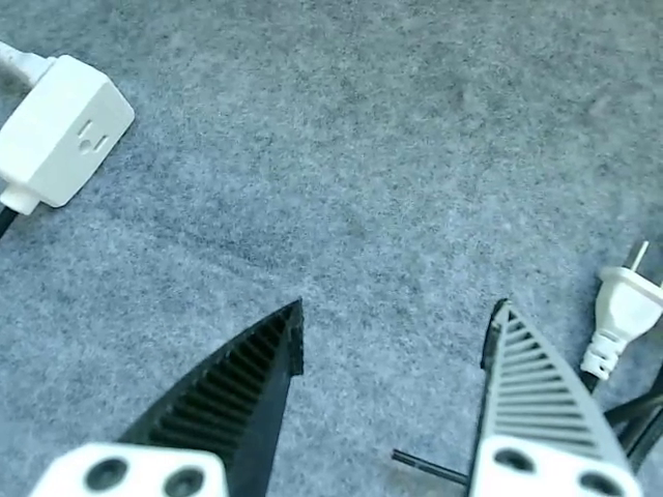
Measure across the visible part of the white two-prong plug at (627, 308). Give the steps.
Actual size ≈ 5.2 cm
Opposite edges: (615, 368), (642, 242)
Size in the image = √((642 - 615)² + (368 - 242)²) = 129 px
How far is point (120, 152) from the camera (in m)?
0.189
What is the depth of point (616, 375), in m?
0.171
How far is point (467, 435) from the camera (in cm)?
16.4
